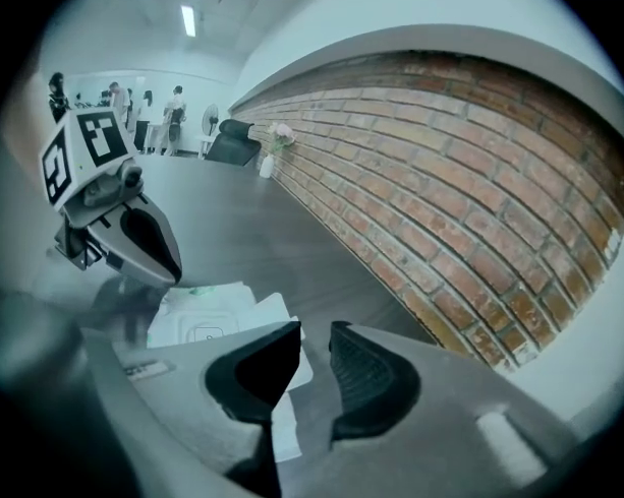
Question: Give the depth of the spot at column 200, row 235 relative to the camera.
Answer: ~28.0 cm

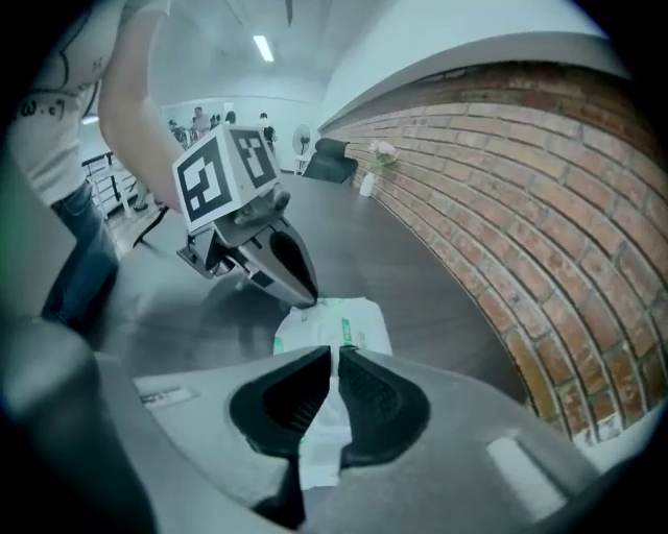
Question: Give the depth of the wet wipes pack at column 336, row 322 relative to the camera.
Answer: ~16.2 cm

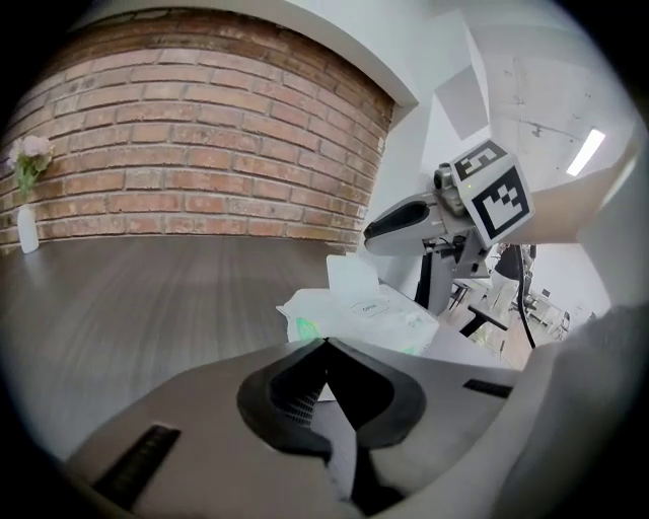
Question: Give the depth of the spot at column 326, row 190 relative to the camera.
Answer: ~52.2 cm

